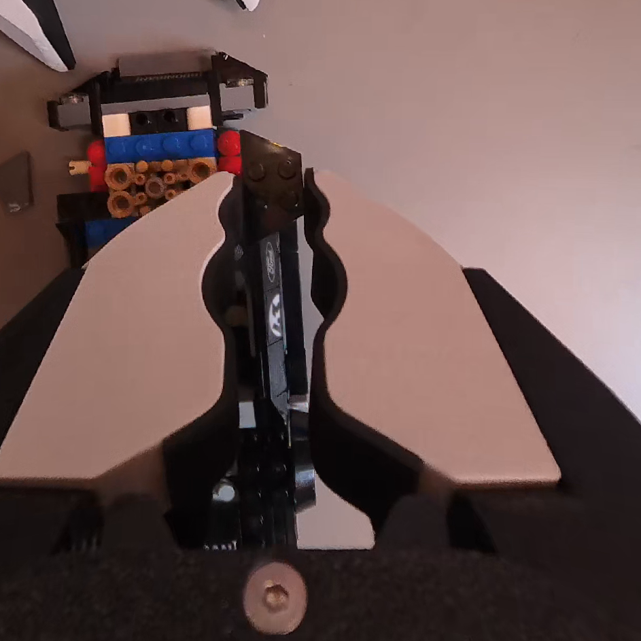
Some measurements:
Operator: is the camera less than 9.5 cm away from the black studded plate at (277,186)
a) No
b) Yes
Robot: a
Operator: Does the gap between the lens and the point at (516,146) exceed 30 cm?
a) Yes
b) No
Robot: b
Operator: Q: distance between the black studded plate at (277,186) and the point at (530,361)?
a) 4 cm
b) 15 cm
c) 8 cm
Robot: c
